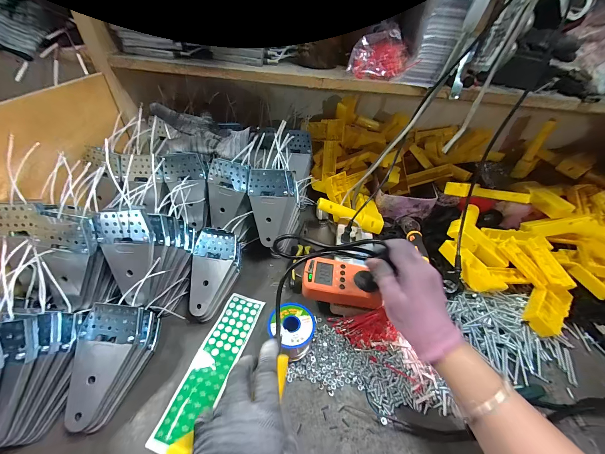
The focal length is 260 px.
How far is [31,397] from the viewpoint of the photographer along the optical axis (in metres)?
0.287

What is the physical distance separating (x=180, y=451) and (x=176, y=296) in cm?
22.4

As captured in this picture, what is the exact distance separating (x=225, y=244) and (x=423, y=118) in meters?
0.589

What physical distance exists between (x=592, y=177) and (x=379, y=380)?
2.255 ft

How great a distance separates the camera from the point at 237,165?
0.439 meters

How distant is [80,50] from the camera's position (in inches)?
17.96

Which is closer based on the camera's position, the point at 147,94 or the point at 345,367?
the point at 345,367

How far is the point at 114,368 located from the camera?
0.316 meters

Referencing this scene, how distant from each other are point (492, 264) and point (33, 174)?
0.787 m

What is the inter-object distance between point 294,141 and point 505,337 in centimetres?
52.4

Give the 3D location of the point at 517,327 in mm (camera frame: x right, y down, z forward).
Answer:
(358, 167, 428)

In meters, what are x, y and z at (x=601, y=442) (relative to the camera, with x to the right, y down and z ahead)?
(0.392, 0.283, 0.338)

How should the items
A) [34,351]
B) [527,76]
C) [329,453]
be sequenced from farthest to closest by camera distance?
[527,76] > [329,453] > [34,351]

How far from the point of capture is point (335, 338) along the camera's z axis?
40.9 centimetres

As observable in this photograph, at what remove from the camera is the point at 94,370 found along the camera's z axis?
12.33 inches

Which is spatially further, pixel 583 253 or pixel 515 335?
pixel 583 253

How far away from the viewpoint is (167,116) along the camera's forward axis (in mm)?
442

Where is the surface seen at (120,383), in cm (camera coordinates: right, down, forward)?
(-23.1, 19.8, 32.5)

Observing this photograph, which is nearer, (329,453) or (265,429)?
(265,429)

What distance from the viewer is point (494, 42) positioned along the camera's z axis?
360 mm

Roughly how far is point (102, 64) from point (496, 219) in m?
0.878

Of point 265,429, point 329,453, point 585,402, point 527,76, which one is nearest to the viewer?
point 265,429

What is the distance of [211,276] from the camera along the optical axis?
0.420 meters
